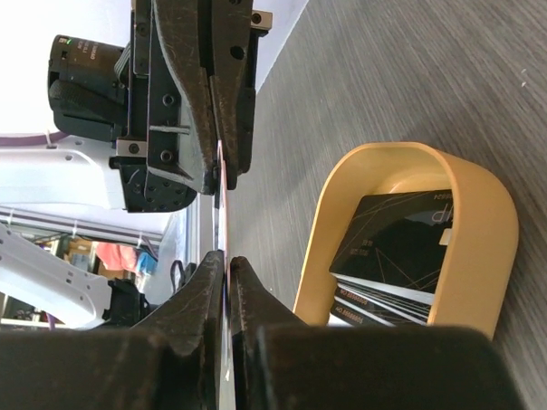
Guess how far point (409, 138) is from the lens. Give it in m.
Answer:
Depth: 0.250 m.
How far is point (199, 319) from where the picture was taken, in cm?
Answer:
8.1 cm, roughly.
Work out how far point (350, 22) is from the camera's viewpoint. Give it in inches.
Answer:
Depth: 13.5 in.
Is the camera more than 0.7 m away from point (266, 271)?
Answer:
No
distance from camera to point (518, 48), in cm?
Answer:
19.8 cm.
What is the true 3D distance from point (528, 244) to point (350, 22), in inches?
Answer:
I get 9.6 in.
